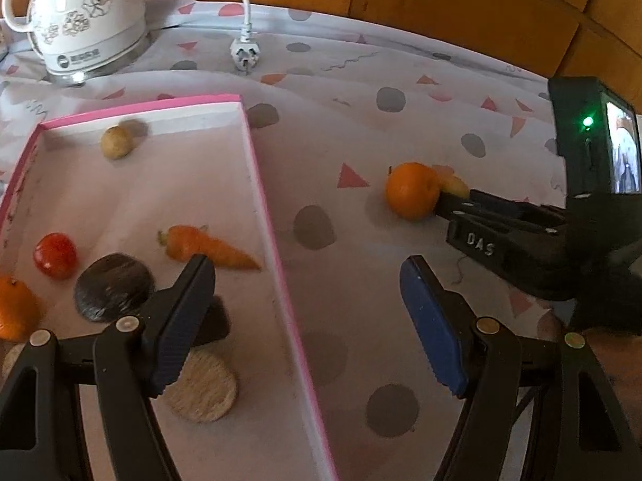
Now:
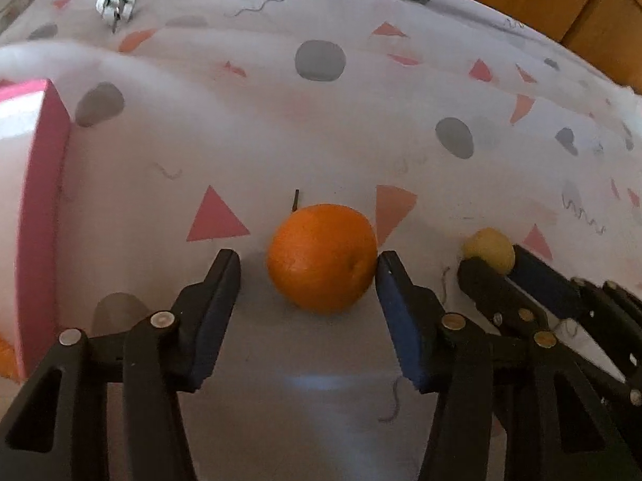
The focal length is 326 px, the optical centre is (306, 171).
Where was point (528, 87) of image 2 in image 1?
[523, 112]
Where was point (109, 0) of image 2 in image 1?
[242, 50]
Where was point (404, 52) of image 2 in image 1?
[437, 94]
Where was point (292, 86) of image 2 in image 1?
[377, 113]
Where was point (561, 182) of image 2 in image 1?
[550, 173]
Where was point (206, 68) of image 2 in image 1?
[327, 100]
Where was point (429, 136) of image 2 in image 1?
[458, 144]
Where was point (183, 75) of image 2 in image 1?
[315, 102]
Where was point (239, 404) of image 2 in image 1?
[378, 268]
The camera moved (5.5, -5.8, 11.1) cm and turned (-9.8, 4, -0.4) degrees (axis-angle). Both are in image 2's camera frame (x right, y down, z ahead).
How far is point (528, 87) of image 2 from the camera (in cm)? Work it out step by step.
In image 1: (523, 112)
Lens distortion: too large to triangulate
Depth by eye ~ 26.1 cm
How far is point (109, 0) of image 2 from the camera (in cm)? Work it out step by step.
In image 1: (242, 50)
Lens distortion: too large to triangulate
Depth by eye ~ 18.1 cm
